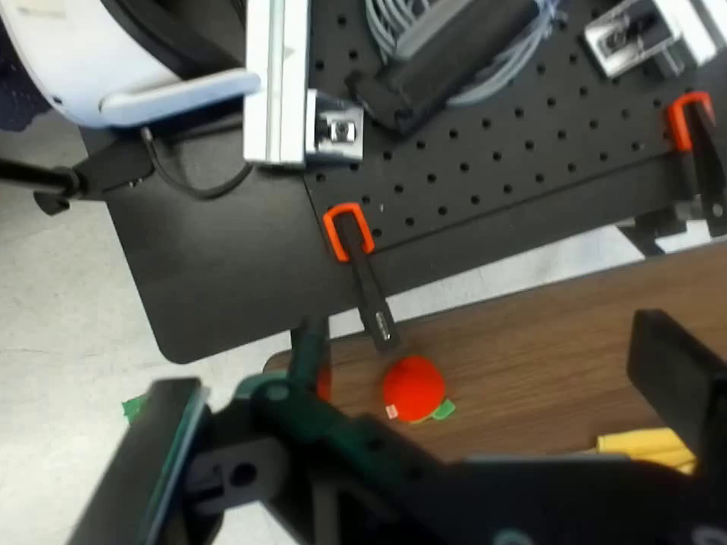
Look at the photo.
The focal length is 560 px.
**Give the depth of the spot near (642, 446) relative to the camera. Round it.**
About 49 centimetres

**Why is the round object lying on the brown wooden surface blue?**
It isn't blue; it's red.

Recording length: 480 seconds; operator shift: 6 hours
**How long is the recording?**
The recording is 480 seconds long.

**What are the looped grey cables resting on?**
A black board with holes

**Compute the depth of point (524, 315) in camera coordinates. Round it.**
About 48 centimetres

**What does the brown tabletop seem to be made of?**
The brown tabletop seems to be made of wood or a wood-look laminate.

